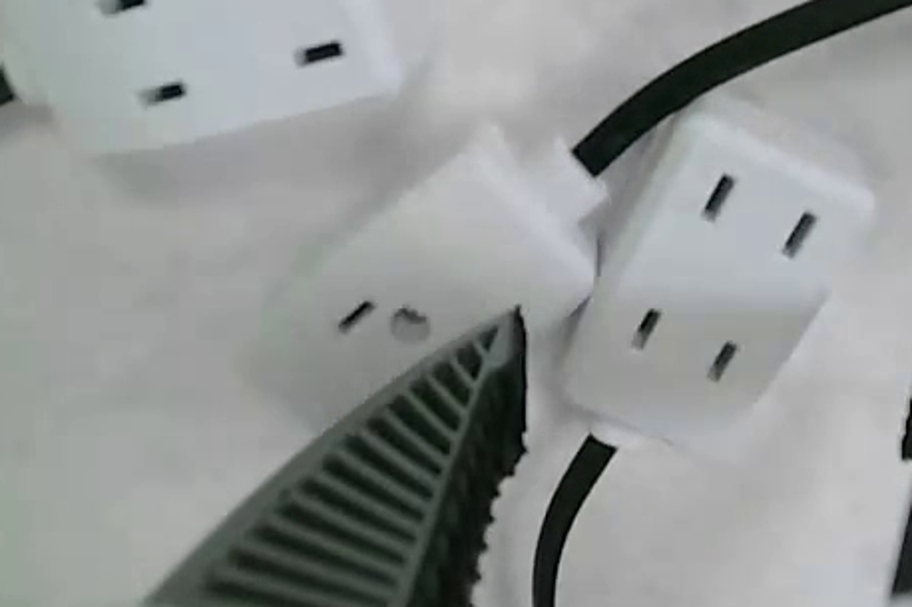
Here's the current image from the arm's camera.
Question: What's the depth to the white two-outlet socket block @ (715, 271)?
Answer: 12.4 cm from the camera.

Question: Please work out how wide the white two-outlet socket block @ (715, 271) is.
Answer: It measures about 3.1 cm.

